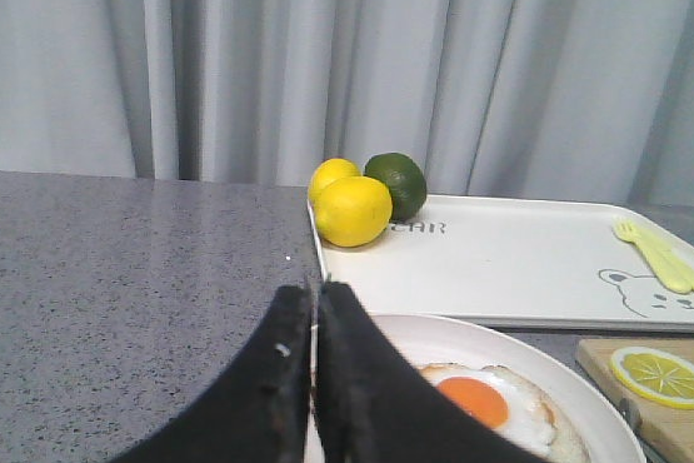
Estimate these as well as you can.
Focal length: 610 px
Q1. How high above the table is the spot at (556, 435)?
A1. 1.9 cm

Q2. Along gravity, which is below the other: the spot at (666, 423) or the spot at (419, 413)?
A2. the spot at (666, 423)

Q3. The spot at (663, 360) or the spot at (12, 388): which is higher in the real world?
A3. the spot at (663, 360)

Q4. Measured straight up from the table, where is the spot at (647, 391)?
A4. 2.0 cm

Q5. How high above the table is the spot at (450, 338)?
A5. 1.7 cm

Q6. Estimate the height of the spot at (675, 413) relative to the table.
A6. 1.7 cm

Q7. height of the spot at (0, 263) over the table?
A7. 0.0 cm

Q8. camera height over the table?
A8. 23.9 cm

